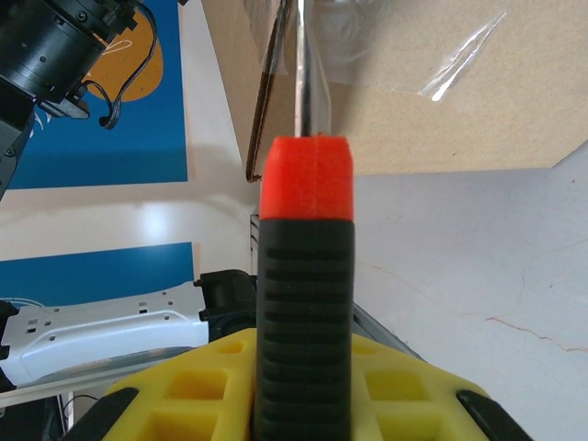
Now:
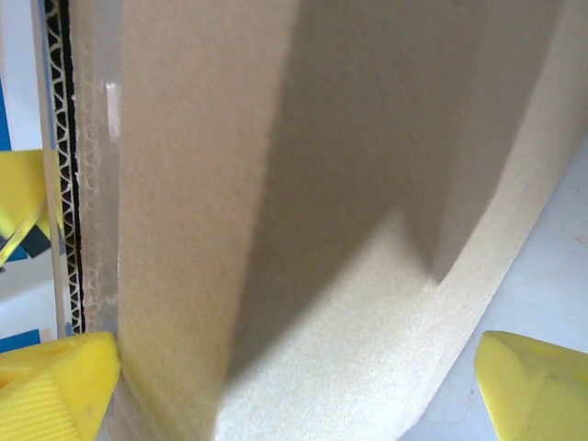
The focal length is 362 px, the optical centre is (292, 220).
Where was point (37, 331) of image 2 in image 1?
[190, 242]
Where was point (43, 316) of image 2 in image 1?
[195, 231]
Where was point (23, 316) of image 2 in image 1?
[182, 227]
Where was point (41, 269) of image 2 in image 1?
[196, 191]
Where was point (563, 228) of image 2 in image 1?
out of view
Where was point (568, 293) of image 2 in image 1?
out of view
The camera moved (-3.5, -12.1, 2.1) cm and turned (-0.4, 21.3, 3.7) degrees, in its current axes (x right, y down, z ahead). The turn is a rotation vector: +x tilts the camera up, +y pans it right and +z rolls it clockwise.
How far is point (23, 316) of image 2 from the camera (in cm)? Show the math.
Same point in image 1: (182, 227)
Lens distortion: small
Corrected for the turn = (182, 227) rotated by (0.4, -21.3, -3.7) degrees = (8, 239)
Parallax in y = 239 - 316 = -77 px
Pixels from centre = 239 - 220 = 19 px
Depth = (focal length * move down - pixels from centre * move ahead) / parallax = (362 * (-12.1) - 19 * 2.1) / (-77) = (-4380.2 - 39.9) / (-77) = -4420.1 / (-77) = 57.4 cm
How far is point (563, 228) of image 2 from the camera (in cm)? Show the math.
Same point in image 1: out of view, so can't triangulate
Depth by eye ≈ 15.5 cm
